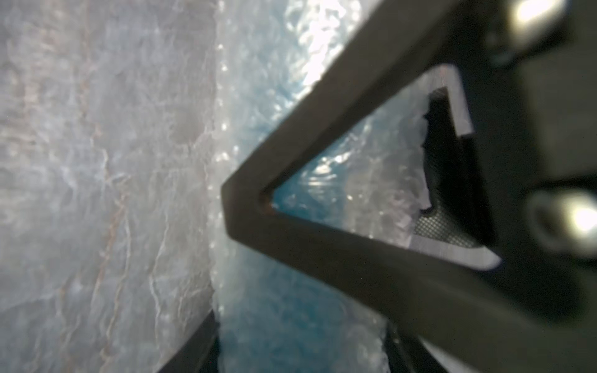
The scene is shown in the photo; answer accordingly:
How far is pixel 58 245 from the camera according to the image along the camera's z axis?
2.87 inches

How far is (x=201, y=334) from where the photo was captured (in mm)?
71

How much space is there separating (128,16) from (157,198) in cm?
6.7

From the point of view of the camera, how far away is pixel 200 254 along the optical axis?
0.095m

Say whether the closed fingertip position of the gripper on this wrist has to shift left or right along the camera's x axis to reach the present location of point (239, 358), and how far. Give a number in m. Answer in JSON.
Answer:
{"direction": "left", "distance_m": 0.022}

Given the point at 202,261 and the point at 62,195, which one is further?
the point at 202,261

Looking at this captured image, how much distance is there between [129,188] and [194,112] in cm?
3.9

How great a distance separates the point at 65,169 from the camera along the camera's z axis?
7.3 centimetres

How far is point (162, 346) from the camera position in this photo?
3.48 inches

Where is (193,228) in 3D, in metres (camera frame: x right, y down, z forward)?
(-0.047, 0.019, 0.094)

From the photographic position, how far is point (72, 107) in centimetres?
7.4

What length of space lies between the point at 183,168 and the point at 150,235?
2.9 cm

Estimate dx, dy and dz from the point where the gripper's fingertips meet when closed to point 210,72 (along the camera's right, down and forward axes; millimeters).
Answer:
(-41, -98, 1)

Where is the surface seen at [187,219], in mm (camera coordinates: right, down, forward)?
(-49, 15, 92)

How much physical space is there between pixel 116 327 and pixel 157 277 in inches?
0.81

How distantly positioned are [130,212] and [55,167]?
0.026 m

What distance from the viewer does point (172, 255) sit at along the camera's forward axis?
0.090m

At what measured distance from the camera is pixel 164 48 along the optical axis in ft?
0.287

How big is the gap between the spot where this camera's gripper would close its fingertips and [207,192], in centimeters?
6.3

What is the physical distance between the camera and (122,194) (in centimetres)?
8.1

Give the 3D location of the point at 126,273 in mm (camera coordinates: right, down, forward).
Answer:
(-68, 33, 82)

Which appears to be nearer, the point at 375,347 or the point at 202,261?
the point at 375,347

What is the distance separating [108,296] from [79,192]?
0.038 m
